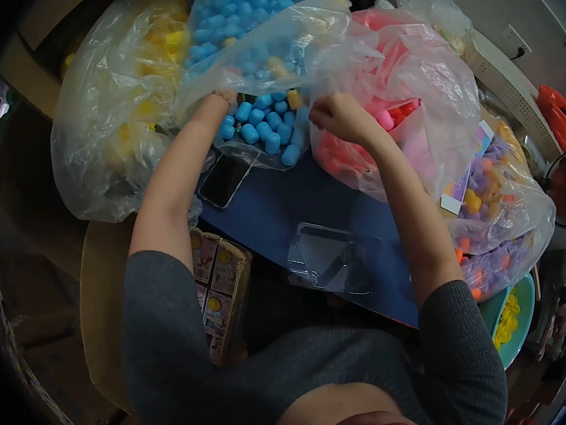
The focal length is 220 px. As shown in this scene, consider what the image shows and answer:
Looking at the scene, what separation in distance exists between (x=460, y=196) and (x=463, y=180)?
4.0cm

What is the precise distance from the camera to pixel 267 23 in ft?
1.145

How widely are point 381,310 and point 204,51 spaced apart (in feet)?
2.372

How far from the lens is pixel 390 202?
0.295 m

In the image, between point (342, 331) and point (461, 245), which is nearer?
point (342, 331)

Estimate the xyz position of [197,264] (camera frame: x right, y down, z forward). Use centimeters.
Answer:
(-31.3, 19.1, 74.5)

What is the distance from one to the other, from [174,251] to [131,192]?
0.982ft

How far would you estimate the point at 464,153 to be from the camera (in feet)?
0.767

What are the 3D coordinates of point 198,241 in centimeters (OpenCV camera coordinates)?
(-30.6, 10.6, 75.1)

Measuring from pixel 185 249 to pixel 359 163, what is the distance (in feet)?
1.102

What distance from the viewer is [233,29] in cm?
35.1

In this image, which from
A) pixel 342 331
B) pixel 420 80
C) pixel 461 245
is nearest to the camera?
pixel 420 80

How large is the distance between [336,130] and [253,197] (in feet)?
0.740

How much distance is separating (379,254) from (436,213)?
19.6 centimetres

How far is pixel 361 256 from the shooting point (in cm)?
44.3

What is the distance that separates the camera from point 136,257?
0.679ft

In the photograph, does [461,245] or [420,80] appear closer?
[420,80]

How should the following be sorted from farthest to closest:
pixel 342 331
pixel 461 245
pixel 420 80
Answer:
1. pixel 461 245
2. pixel 342 331
3. pixel 420 80

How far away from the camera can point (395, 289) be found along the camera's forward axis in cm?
43.4

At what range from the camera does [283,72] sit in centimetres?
41.4

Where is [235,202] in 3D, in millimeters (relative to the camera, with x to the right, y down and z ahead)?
(-99, -20, 447)

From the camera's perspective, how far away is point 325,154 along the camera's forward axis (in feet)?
1.332
